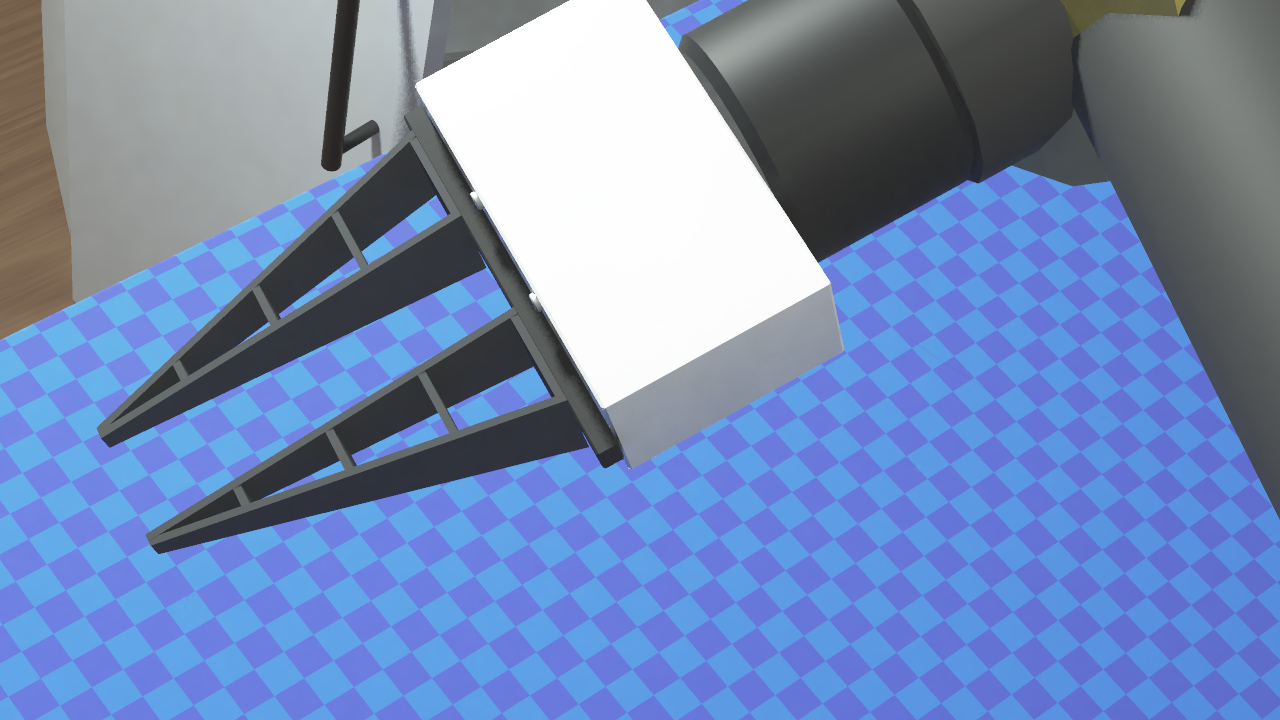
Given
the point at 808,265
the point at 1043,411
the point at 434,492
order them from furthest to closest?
the point at 1043,411, the point at 434,492, the point at 808,265

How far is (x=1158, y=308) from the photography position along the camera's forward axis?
0.984 m

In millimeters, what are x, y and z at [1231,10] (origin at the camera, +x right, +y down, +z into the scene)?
(138, -82, 570)

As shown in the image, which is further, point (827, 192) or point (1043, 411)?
point (1043, 411)

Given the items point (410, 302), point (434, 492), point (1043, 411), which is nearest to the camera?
point (410, 302)

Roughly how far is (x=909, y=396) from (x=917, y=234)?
3.18 inches

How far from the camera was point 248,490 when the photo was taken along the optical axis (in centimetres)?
60.9

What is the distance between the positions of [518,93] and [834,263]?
362 millimetres

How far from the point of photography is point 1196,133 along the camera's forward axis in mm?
561

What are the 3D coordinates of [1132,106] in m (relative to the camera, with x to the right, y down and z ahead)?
(0.117, -0.060, 0.579)

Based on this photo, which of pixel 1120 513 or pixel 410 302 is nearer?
pixel 410 302

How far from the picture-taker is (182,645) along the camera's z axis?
82.4 centimetres

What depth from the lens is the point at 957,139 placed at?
23.89 inches

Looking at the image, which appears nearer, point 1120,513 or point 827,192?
point 827,192

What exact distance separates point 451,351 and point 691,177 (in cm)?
7.4

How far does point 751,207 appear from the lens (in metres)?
0.599

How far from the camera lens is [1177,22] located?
22.62 inches

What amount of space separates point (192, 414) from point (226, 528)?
27.7 centimetres

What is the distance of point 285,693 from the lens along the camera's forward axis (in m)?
0.821

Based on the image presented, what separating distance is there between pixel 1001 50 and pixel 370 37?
0.719 metres

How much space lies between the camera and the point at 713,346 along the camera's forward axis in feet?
1.919

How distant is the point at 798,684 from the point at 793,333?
0.936 ft

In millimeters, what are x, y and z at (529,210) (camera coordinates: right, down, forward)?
(-28, -37, 609)
